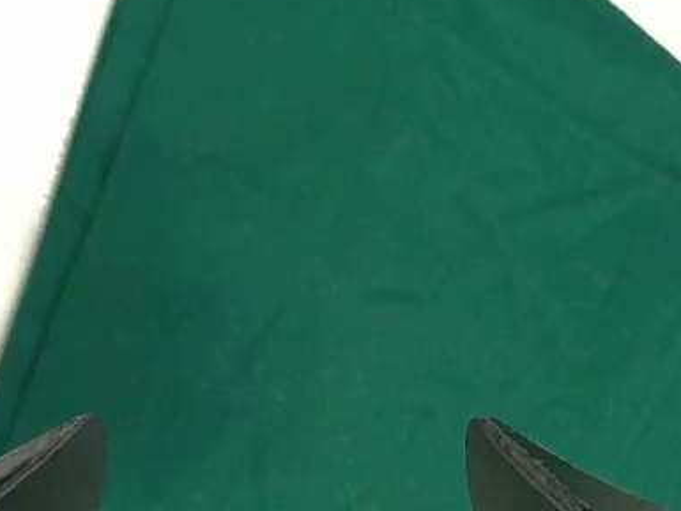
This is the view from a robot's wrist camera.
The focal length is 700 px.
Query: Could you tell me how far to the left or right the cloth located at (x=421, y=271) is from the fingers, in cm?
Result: right 5.3 centimetres
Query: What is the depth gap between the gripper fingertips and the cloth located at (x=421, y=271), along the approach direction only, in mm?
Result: approximately 146 millimetres
